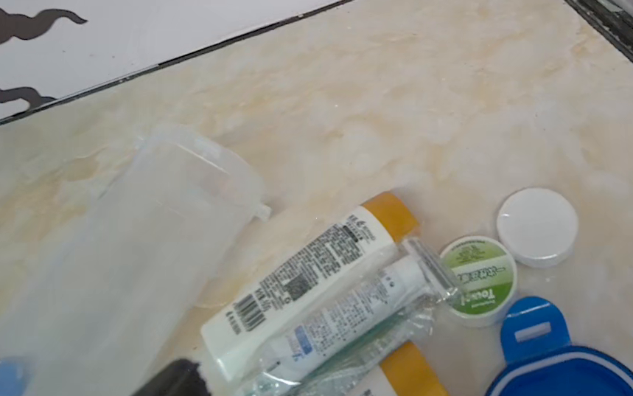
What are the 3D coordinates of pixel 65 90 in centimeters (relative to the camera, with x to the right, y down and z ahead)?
(-24.6, -10.9, 57.8)

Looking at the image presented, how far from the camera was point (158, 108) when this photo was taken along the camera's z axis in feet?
1.62

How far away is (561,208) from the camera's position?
27.3 cm

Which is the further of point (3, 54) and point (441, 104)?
point (3, 54)

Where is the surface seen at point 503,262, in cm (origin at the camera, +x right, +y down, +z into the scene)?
(10.2, 3.4, 26.5)

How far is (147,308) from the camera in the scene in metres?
0.32

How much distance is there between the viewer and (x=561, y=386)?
227 mm

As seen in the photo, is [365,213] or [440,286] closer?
[440,286]

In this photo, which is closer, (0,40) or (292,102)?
(292,102)

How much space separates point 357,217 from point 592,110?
0.19m

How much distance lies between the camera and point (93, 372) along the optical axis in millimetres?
295

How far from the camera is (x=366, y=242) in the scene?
289mm

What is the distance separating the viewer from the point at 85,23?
21.17 inches

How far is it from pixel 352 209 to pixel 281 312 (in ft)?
0.29

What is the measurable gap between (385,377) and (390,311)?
0.03 metres

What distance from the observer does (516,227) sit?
0.28m

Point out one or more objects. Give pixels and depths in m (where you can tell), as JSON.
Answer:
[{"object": "mini toothpaste tube", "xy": [345, 318], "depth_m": 0.262}, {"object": "empty clear jar", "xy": [122, 256]}, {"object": "plain white round tub", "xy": [536, 227], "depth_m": 0.270}, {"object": "green-labelled tub", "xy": [474, 277], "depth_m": 0.267}]

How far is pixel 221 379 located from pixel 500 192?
7.28 inches
